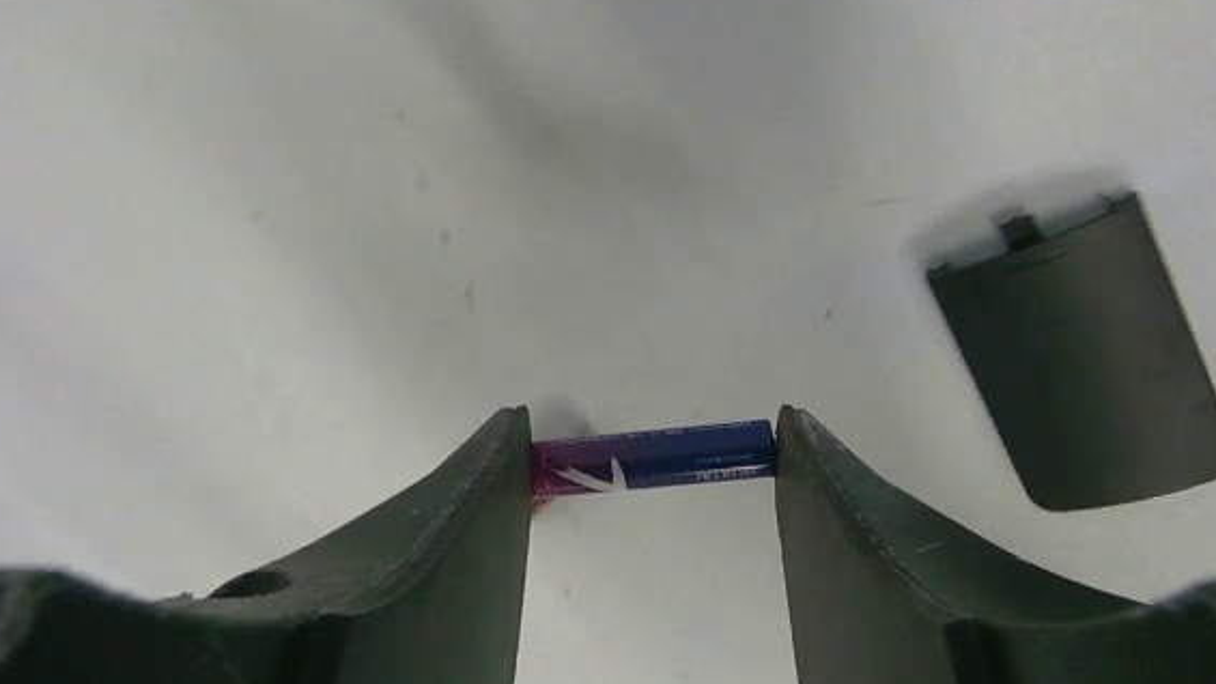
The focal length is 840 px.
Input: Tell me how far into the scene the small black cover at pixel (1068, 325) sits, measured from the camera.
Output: Approx. 15.4 centimetres.
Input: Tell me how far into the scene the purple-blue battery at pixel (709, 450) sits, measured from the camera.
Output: Approx. 14.9 centimetres.
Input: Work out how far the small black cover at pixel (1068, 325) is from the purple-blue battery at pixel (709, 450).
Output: Approx. 7.0 centimetres.
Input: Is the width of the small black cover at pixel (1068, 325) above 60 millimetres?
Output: No.
